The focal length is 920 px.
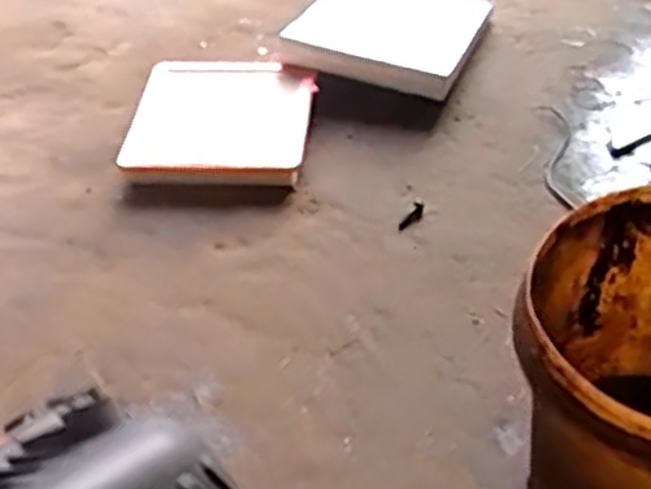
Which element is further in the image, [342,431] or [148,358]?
[148,358]

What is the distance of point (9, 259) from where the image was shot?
1.198m

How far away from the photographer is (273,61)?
4.570 feet

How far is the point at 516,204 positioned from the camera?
3.927ft

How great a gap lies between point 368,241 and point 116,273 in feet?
1.029

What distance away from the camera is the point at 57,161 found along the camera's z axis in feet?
4.315

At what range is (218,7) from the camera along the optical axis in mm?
1633

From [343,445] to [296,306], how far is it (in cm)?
20.9

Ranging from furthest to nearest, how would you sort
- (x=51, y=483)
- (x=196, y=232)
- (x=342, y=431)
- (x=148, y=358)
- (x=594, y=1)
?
(x=594, y=1), (x=196, y=232), (x=148, y=358), (x=342, y=431), (x=51, y=483)

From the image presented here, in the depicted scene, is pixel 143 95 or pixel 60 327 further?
pixel 143 95

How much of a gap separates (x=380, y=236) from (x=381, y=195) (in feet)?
0.253

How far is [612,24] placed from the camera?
152.0 cm

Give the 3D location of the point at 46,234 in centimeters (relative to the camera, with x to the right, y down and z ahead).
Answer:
(-36.2, -1.1, 122.5)

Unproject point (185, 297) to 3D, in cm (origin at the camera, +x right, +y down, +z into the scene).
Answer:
(-16.8, 6.4, 111.4)

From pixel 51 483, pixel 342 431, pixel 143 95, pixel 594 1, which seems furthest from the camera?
pixel 594 1

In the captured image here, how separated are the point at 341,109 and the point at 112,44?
16.02 inches

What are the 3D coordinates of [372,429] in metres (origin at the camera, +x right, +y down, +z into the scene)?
(0.048, 0.192, 0.943)

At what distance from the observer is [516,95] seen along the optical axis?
4.542 feet

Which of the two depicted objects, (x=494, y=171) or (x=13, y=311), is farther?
(x=494, y=171)

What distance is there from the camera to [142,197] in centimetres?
125.1

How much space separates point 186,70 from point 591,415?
950mm

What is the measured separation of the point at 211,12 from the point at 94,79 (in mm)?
268

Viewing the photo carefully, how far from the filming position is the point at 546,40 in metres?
1.471
